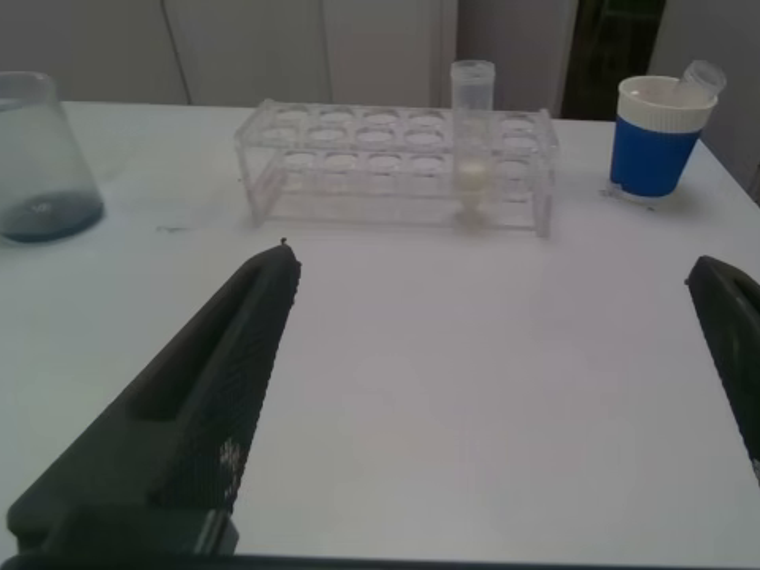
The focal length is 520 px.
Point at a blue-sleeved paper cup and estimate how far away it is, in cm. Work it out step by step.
Position in the image: (661, 125)
Edges: (621, 194), (675, 77)
Apparent span = √((675 − 621)² + (194 − 77)²) = 129 px
Actual span ≈ 10.8 cm
Distance from the camera = focal length × actual span / apparent span = 520 × 10.8 / 129 = 43.5 cm
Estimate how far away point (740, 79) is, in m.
1.417
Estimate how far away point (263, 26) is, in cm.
126.5
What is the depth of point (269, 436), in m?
0.266
